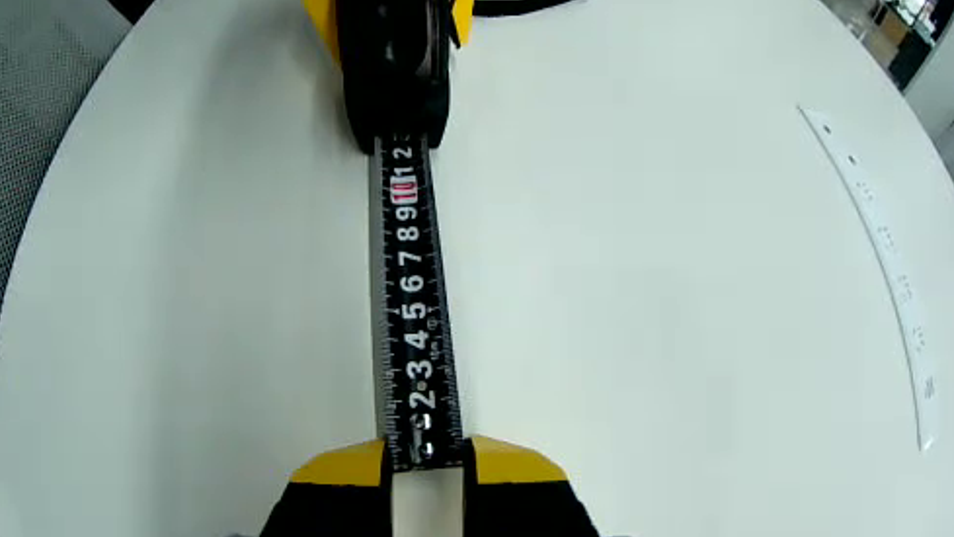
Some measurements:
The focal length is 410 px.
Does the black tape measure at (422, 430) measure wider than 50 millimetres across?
No.
